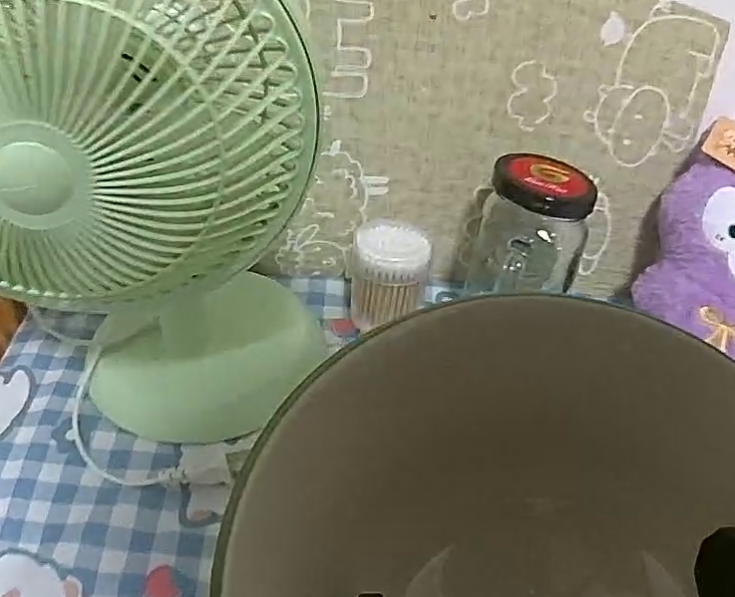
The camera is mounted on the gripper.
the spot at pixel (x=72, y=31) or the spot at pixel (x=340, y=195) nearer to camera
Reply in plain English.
The spot at pixel (x=72, y=31) is the nearer one.
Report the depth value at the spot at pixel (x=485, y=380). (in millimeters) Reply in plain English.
Roughly 128 millimeters from the viewpoint.
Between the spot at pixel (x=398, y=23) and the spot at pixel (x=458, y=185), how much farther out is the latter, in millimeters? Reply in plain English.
The gap is 77 millimeters.
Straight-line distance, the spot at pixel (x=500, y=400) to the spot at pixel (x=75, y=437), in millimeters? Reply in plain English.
About 322 millimeters.
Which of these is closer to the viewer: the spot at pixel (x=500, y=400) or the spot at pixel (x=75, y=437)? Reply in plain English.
The nearer one is the spot at pixel (x=500, y=400).
